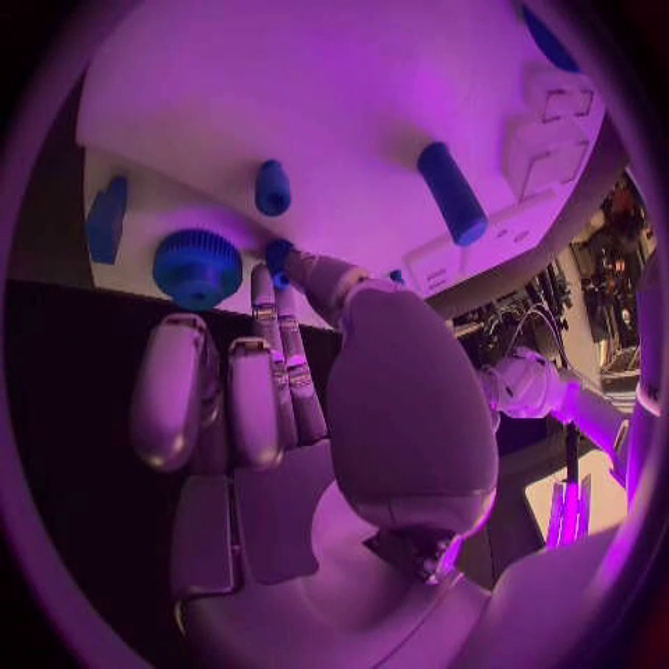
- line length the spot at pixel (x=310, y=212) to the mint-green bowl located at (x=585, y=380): Not in this picture
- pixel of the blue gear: (x=197, y=266)
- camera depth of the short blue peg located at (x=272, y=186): 0.058m
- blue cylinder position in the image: (x=452, y=193)
